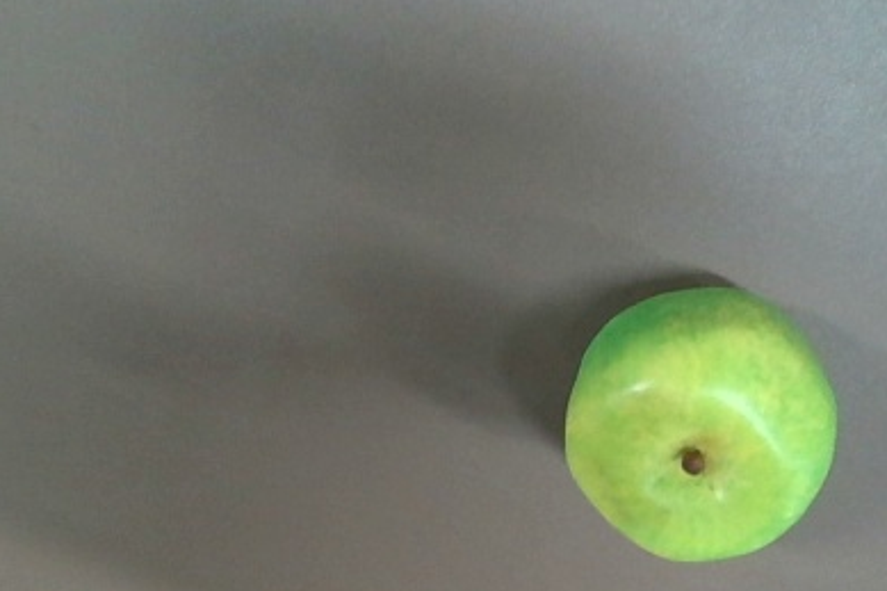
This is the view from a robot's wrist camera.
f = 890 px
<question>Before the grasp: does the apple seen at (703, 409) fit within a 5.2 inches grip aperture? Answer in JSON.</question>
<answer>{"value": true}</answer>
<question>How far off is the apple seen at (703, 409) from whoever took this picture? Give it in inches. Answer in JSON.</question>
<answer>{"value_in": 9.1}</answer>
